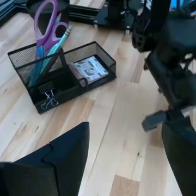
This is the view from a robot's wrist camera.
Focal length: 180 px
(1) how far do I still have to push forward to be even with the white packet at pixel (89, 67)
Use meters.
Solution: 0.360
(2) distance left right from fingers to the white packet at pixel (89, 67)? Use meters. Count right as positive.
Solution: -0.067
